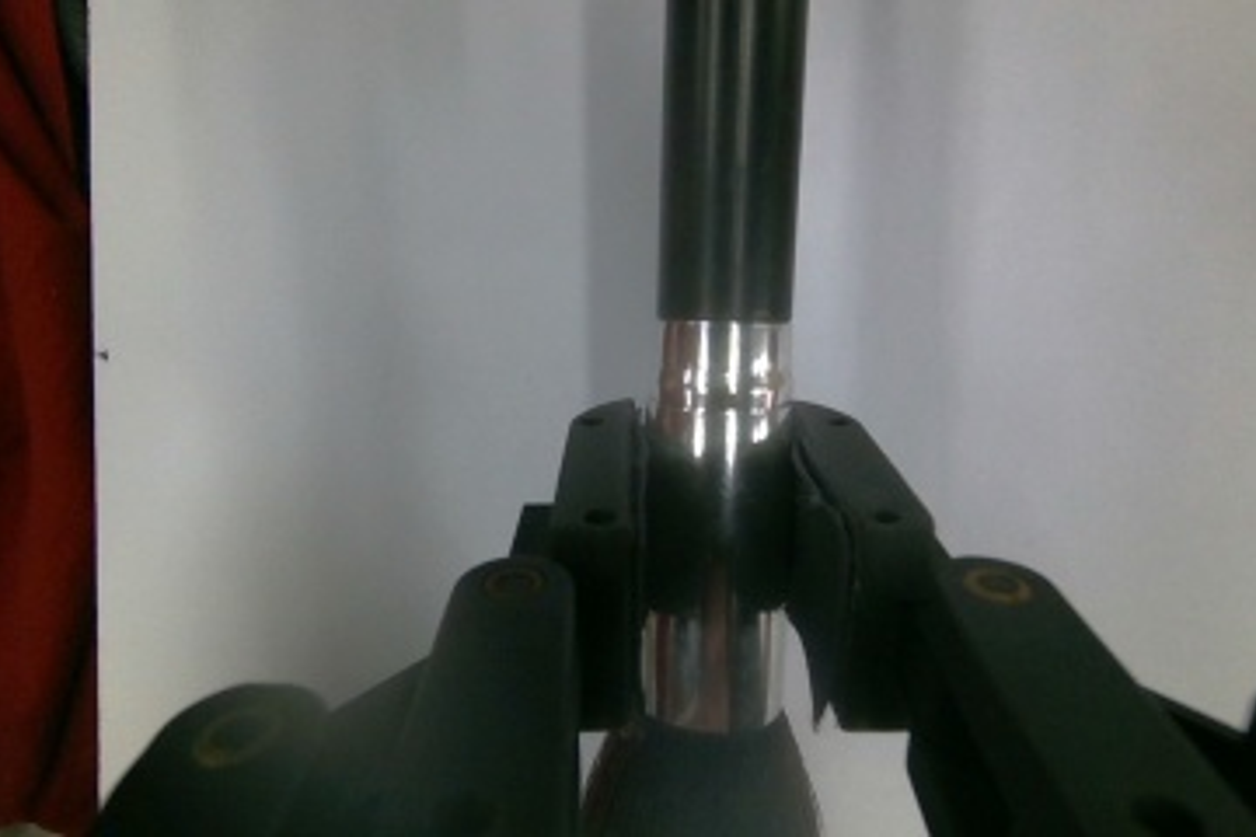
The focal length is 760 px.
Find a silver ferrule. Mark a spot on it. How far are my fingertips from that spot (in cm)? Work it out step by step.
Where the fingertips would meet: at (701, 461), depth ≈ 11.2 cm
Silver ferrule: at (716, 413), depth ≈ 7.5 cm
Forward = object depth - fingertip depth = 7.5 - 11.2 = -3.7 cm
Right of the fingertips ≈ -0.1 cm
Down from the fingertips ≈ -0.7 cm
Distance = sqrt(forward^2 + right^2 + down^2) = sqrt((-3.7)^2 + (-0.1)^2 + (-0.7)^2) = 3.8 cm
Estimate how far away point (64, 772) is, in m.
0.236
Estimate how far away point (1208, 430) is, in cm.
14.9
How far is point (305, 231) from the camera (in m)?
0.154
